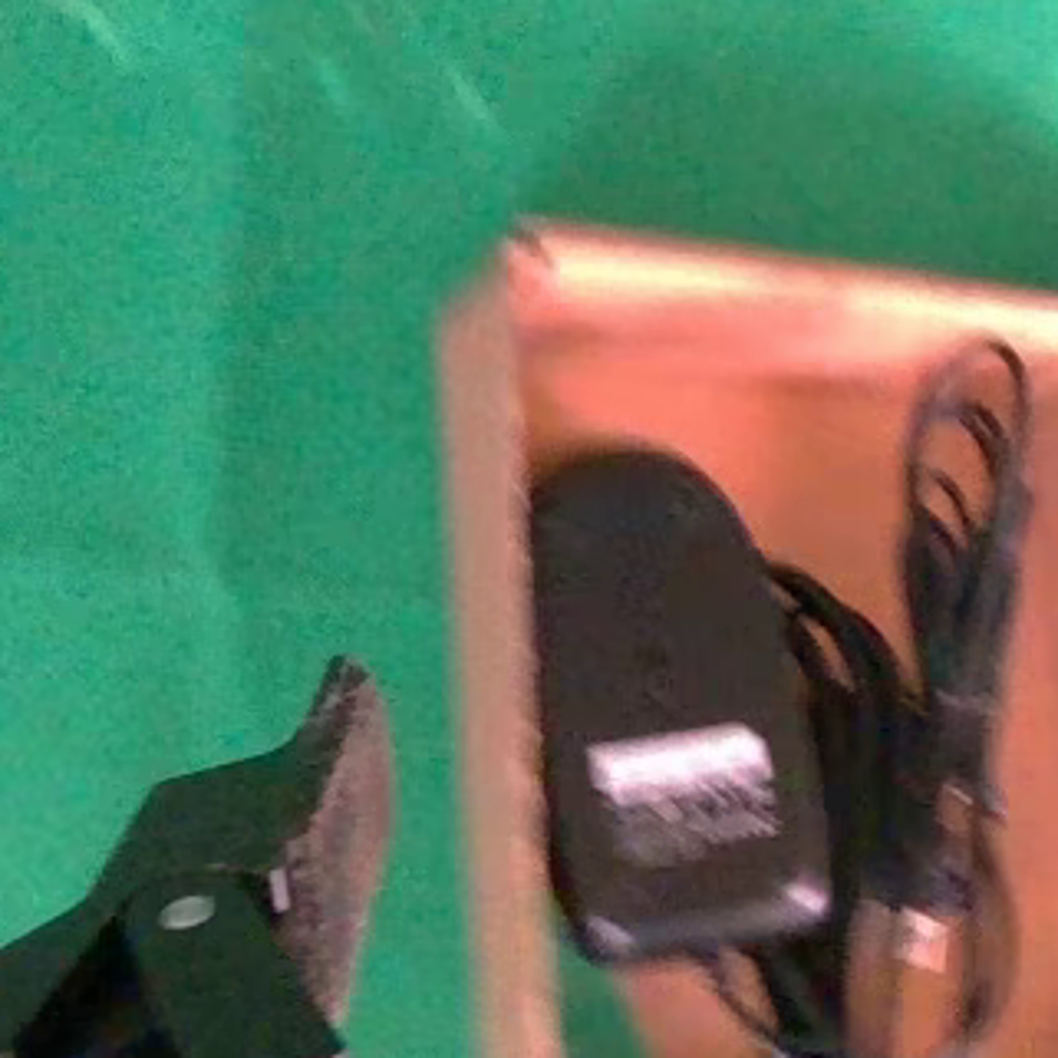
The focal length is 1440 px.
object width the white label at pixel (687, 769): 2.7 cm
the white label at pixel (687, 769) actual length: 3.7 cm
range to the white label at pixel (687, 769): 31.0 cm
